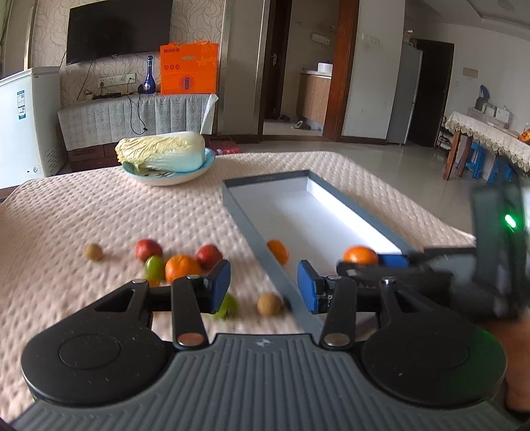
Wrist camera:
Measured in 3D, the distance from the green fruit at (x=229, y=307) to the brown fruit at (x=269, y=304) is 4 centimetres.
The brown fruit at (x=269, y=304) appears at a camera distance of 22 centimetres.
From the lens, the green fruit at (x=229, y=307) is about 22 centimetres away.
